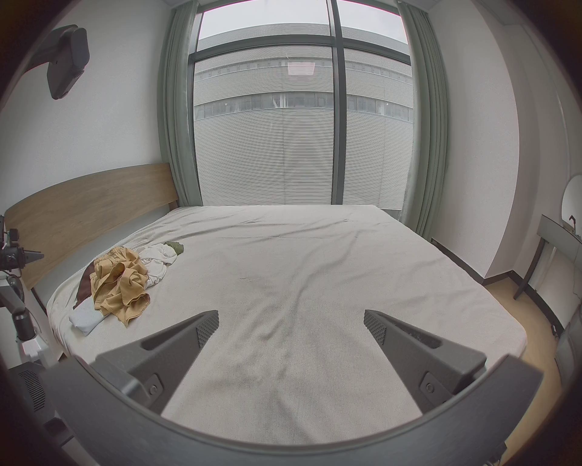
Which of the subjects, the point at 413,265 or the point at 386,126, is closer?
the point at 413,265

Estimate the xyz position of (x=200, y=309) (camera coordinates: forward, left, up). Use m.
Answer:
(0.380, 0.253, -0.214)

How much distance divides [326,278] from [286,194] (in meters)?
1.135

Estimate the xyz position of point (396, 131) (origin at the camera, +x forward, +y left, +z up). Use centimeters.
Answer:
(111.1, -97.6, 93.0)

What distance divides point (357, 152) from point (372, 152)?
0.499 feet

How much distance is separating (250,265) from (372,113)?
155.4 centimetres

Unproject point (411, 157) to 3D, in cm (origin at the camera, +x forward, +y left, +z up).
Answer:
(114.3, -112.4, 69.8)

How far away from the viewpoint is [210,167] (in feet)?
4.555

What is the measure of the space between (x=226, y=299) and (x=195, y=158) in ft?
5.011

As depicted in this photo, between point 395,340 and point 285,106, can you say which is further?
point 285,106

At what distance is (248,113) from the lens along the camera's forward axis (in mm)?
1206

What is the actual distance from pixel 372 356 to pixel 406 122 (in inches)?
69.56

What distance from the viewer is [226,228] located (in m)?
0.887

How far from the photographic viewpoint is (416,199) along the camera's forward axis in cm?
122.8

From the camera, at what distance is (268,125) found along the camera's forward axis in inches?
49.31

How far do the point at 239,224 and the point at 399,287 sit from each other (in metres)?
0.866

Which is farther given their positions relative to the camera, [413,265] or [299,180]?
[299,180]

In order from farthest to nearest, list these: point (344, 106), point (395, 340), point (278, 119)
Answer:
point (278, 119) > point (344, 106) > point (395, 340)

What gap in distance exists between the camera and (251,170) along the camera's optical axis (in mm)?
1411

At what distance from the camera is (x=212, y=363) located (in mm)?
247

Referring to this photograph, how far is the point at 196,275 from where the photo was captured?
1.691 ft

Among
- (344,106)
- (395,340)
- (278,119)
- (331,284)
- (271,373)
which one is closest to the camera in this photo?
(395,340)

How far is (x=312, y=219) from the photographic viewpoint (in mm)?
1017
